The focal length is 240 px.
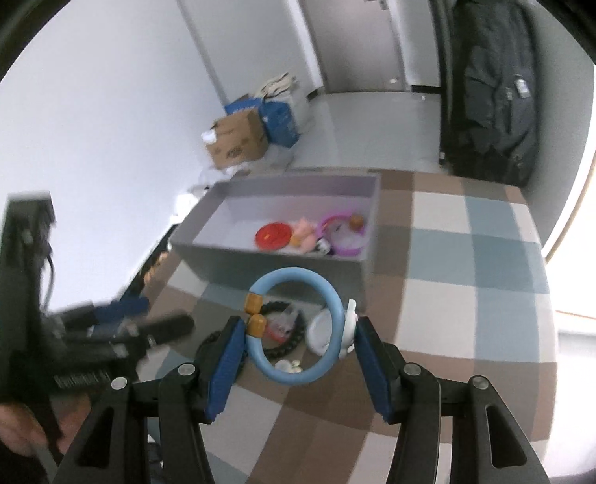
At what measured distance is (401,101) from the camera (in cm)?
168.7

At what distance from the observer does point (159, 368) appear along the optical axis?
0.18 meters

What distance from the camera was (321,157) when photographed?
1.25 metres

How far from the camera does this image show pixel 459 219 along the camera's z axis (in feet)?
0.70

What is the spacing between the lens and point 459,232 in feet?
0.67

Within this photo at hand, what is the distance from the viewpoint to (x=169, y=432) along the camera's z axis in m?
0.04

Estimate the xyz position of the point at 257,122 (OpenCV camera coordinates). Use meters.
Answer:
(-0.199, -0.591, 1.090)

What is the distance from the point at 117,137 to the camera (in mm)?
732

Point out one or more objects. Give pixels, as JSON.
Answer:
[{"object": "light blue bracelet", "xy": [335, 299]}]

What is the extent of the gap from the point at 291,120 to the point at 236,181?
1.30 metres

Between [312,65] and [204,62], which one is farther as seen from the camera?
[312,65]

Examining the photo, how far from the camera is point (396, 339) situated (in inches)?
6.16

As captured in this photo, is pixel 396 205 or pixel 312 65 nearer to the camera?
pixel 396 205

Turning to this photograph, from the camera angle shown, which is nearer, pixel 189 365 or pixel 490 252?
pixel 189 365

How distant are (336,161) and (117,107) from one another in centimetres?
107.6

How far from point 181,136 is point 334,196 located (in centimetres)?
110.3

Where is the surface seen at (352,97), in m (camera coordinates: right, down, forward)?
(0.504, -1.368, 1.959)

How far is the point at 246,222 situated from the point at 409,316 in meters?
0.21
